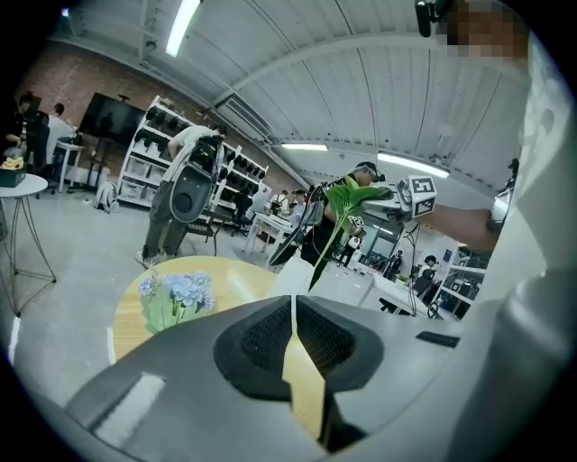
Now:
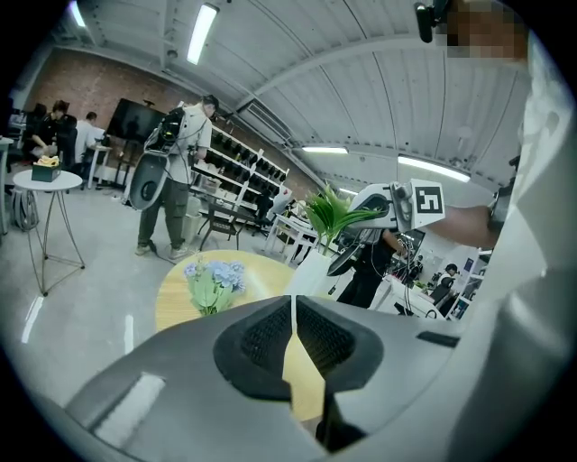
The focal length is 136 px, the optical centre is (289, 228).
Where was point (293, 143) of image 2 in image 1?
[272, 139]
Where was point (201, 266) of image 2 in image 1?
[156, 282]
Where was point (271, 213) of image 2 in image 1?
[251, 212]
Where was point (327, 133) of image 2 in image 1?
[307, 130]
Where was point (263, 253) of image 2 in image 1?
[243, 254]
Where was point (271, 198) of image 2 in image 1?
[250, 197]
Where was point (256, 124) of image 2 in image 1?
[235, 120]
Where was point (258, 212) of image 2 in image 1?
[237, 211]
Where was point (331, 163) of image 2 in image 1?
[310, 161]
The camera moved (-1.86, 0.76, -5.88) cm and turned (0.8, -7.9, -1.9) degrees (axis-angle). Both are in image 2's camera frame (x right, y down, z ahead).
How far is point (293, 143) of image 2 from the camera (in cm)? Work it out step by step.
Same point in image 1: (272, 139)
Lens distortion: too large to triangulate
Depth ~ 367.2 cm
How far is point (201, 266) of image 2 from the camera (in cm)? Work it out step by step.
Same point in image 1: (156, 282)
Lens distortion: too large to triangulate
Depth ~ 26.2 cm
